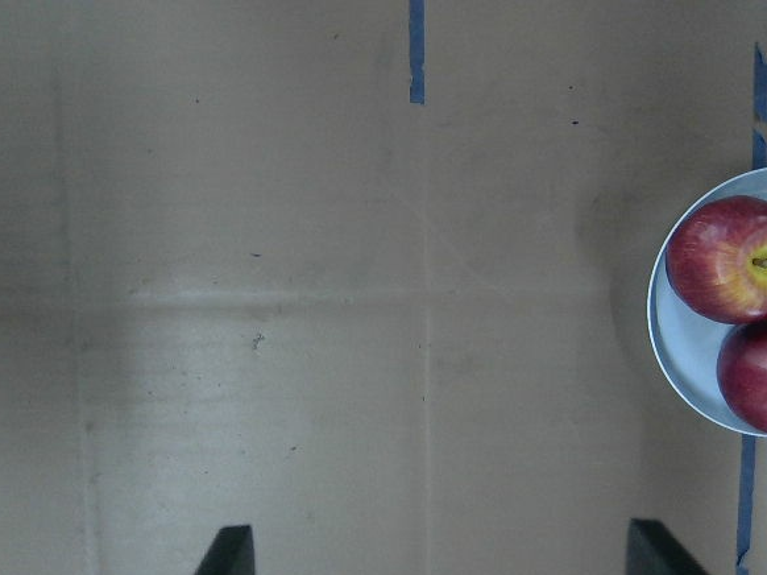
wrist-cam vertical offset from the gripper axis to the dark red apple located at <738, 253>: Up by 0.07 metres.
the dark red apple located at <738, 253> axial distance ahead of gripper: 0.21 metres.
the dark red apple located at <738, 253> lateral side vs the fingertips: Right.
